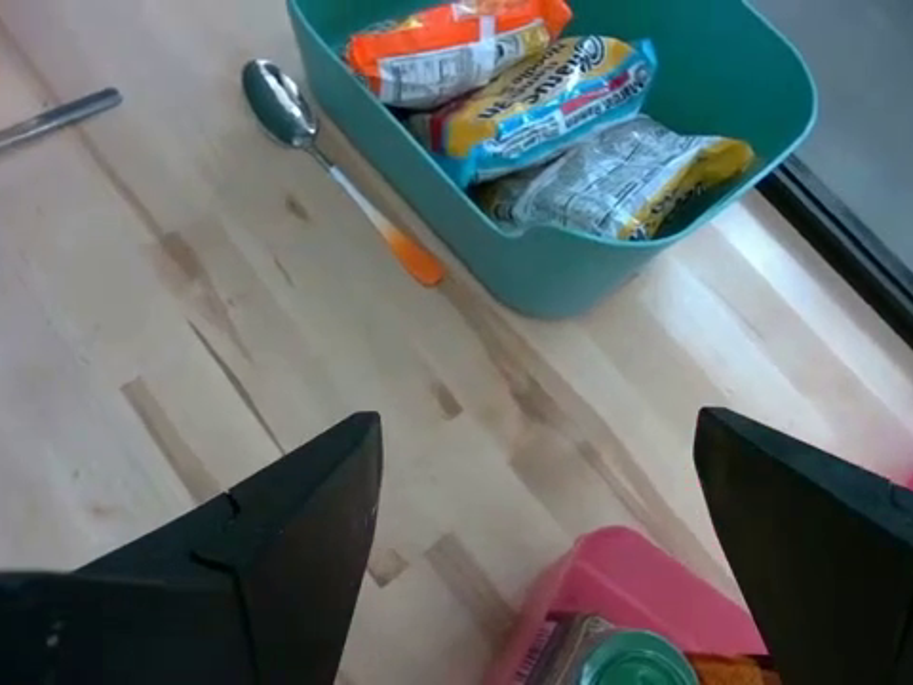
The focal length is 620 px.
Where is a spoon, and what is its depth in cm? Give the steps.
Location: (280, 107)
Edges: (246, 64), (424, 285)
Size in pixels = √((424 − 246)² + (285 − 64)²) = 284 px
Physical size ≈ 16.5 cm
Depth = focal length × physical size ÷ size in pixels = 620 × 16.5 ÷ 284 = 36.0 cm
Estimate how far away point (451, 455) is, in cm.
32.2
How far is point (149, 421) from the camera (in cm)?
29.7
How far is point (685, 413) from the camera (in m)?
0.361
